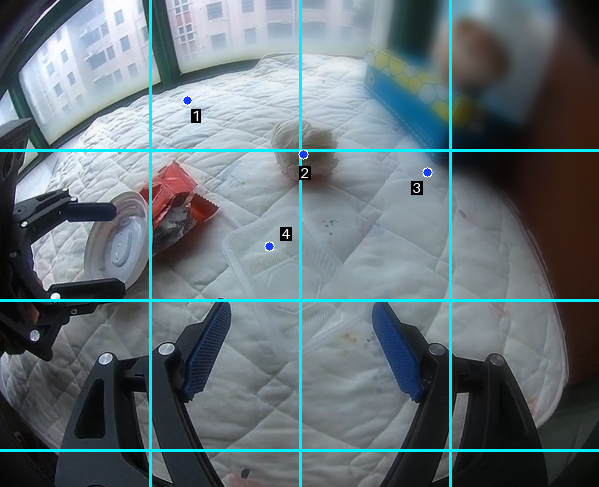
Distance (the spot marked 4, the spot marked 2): 3.1 in.
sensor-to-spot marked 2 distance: 7.0 in.
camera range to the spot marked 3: 8.5 in.
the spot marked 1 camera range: 13.6 in.
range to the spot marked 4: 6.8 in.
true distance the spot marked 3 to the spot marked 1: 16.9 in.
